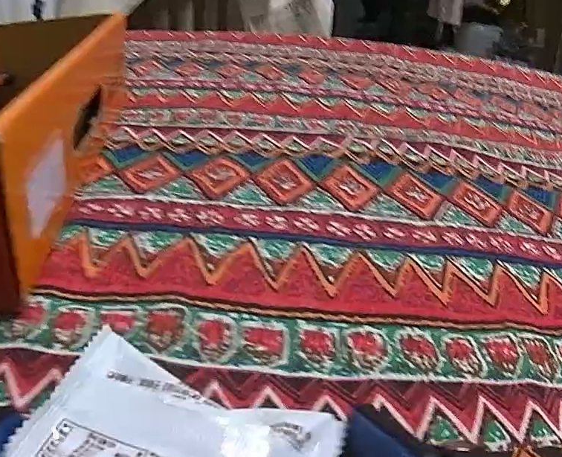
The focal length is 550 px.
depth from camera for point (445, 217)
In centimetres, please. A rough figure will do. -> 28 centimetres.
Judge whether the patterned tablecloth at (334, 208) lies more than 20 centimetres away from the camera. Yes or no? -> Yes.
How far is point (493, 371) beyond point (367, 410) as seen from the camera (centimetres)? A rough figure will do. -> 5 centimetres.
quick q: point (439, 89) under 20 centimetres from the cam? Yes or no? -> No.
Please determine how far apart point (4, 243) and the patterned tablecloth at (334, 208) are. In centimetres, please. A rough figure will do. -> 16 centimetres.
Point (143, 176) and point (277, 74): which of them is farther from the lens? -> Point (277, 74).
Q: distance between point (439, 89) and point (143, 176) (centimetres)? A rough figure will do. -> 31 centimetres.
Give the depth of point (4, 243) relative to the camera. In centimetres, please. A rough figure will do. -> 17 centimetres.
